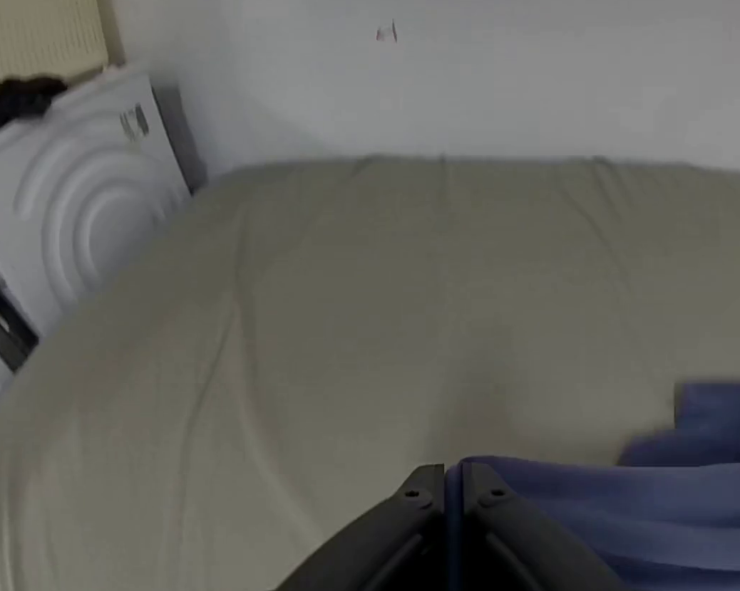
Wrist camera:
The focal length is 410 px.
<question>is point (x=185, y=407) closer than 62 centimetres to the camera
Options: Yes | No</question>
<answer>Yes</answer>
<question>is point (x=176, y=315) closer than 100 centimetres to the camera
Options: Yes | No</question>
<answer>Yes</answer>
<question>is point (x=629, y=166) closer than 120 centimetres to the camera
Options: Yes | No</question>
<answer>Yes</answer>
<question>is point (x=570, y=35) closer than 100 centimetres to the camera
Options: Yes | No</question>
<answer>Yes</answer>
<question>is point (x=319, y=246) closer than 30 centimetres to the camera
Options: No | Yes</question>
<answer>No</answer>
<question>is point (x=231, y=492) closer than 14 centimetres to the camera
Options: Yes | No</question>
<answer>No</answer>
